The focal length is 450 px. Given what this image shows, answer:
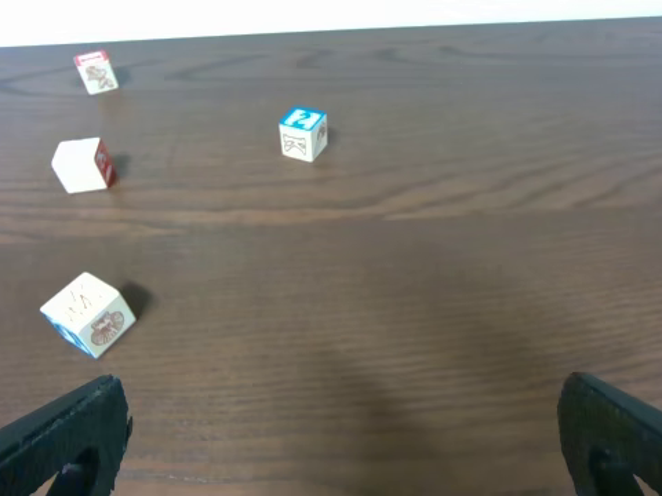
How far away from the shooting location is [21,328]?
0.267m

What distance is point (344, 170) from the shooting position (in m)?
0.361

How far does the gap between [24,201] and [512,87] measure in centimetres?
45.0

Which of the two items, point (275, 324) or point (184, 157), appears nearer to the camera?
point (275, 324)

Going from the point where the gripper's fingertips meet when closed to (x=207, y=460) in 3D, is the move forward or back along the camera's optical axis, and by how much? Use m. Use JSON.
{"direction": "forward", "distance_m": 0.119}

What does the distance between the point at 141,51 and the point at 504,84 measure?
413 millimetres

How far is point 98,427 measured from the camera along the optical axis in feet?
0.293

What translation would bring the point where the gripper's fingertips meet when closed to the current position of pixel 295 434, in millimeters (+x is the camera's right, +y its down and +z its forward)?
(-18, 58, 126)

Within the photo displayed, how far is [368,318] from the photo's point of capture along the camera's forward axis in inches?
10.43

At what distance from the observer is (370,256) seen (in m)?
0.298

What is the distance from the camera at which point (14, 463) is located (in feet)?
0.227

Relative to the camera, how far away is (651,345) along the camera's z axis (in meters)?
0.247

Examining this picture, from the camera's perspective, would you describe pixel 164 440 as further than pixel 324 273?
No

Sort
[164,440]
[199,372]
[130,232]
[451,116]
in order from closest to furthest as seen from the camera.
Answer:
[164,440] < [199,372] < [130,232] < [451,116]

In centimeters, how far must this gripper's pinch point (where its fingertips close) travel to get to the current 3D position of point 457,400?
15.6

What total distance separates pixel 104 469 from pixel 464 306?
21.9cm

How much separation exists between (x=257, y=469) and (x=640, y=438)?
18.1cm

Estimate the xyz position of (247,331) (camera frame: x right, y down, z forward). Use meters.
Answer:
(-0.048, 0.049, 0.262)

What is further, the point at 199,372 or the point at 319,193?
the point at 319,193

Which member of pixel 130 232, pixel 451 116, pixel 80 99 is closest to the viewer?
pixel 130 232

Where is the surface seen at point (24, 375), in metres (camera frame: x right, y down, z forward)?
(-0.169, 0.070, 0.247)

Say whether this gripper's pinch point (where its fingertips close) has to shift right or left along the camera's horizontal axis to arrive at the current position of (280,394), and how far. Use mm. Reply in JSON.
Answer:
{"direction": "left", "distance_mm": 27}

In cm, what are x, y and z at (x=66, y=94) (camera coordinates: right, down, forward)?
(-27.2, -15.9, 46.1)

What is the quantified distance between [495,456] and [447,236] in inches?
5.73

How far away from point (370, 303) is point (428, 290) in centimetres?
3.8

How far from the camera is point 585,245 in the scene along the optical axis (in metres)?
0.299

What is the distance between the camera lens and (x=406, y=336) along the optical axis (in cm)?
25.6
